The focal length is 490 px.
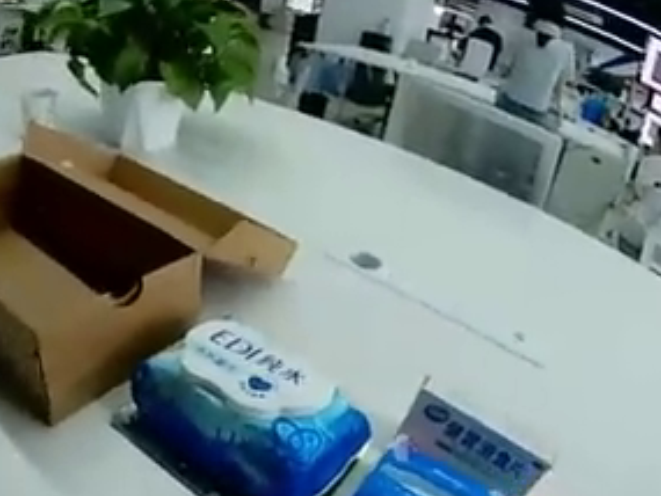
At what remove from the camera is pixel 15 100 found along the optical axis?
94.6cm

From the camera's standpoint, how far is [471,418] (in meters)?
0.323

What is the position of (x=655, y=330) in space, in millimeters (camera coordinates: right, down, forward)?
(550, 121, 680)

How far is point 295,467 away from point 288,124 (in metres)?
0.981

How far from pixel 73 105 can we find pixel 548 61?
2380mm

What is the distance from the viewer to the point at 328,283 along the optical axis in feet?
1.805

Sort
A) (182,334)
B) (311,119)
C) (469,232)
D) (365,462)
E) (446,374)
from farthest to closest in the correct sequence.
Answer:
(311,119)
(469,232)
(446,374)
(182,334)
(365,462)

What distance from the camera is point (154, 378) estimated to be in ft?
0.974

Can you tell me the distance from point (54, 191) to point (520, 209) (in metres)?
0.885

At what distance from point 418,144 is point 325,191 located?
562 mm

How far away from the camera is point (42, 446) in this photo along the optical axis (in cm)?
27.1

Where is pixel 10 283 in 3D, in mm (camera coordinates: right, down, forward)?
(-308, 32, 401)

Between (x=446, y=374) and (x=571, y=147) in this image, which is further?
(x=571, y=147)

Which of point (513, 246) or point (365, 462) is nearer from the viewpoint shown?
point (365, 462)

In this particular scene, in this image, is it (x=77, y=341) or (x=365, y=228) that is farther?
(x=365, y=228)

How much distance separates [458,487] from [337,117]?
441.6 centimetres

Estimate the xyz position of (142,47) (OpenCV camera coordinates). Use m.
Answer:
(-0.263, -0.302, 0.641)

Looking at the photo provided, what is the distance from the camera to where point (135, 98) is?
2.346ft

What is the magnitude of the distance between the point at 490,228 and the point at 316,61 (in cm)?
401.0

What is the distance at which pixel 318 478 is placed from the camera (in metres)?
0.272

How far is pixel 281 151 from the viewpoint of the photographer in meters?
0.933

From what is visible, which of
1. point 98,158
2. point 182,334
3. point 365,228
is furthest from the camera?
point 365,228

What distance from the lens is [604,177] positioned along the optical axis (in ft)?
8.795
